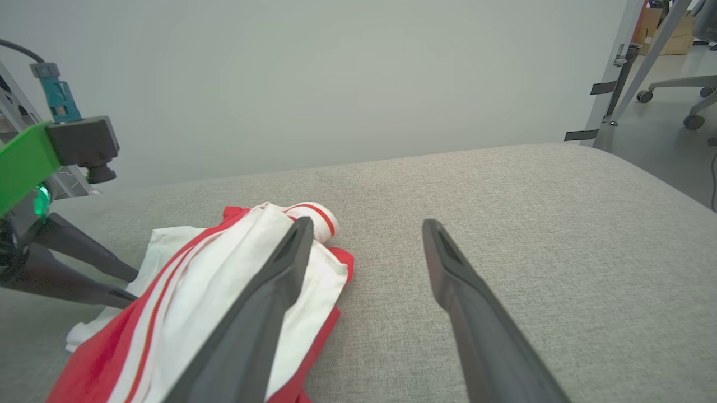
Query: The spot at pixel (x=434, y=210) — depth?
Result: about 25.8 centimetres
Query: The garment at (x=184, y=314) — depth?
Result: about 12.7 centimetres
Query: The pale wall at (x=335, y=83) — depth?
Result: about 46.9 centimetres
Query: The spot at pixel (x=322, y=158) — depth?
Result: about 54.5 centimetres
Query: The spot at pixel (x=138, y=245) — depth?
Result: about 25.4 centimetres
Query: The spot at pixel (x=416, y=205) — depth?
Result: about 26.6 centimetres
